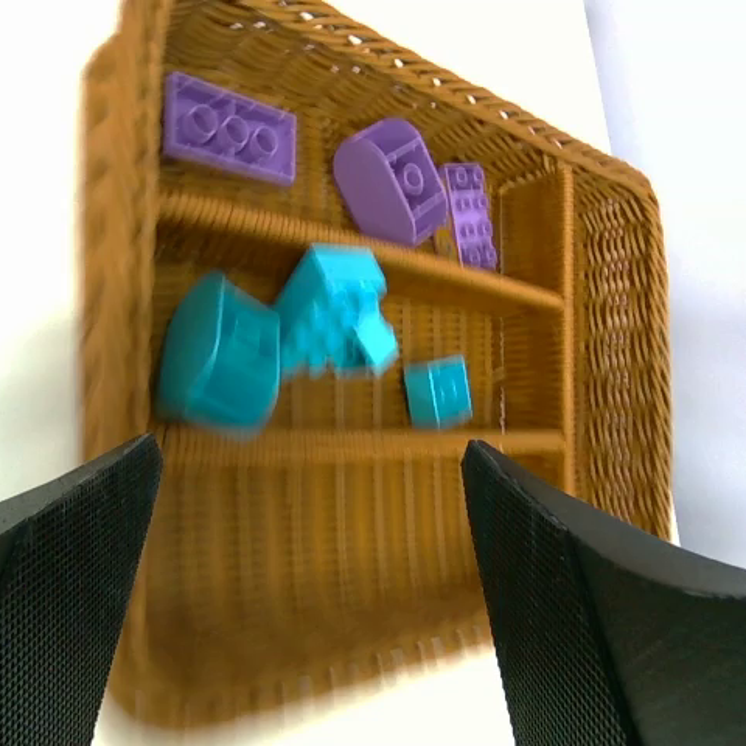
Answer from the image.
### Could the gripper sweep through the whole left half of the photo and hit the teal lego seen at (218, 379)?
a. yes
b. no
a

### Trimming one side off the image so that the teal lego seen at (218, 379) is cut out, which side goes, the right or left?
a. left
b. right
a

